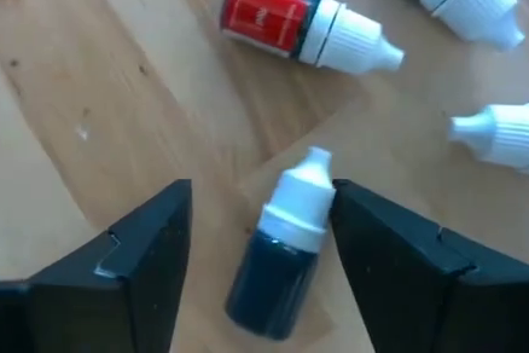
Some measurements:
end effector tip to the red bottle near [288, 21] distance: 0.049 m.
